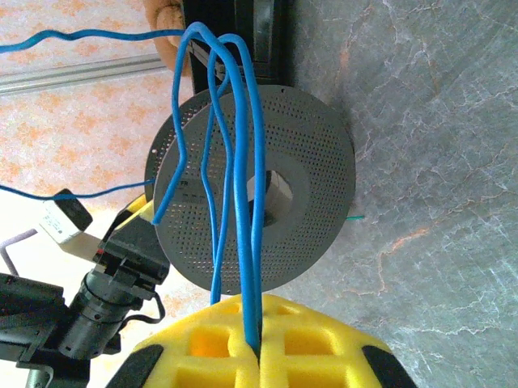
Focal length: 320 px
- left shift needed to align gripper with the grey spool at (310, 155)? (yes/no)
- No.
- If the end effector travels 370 millimeters straight along where it's pointed, does it stop short of the grey spool at (310, 155)? (yes/no)
- No.
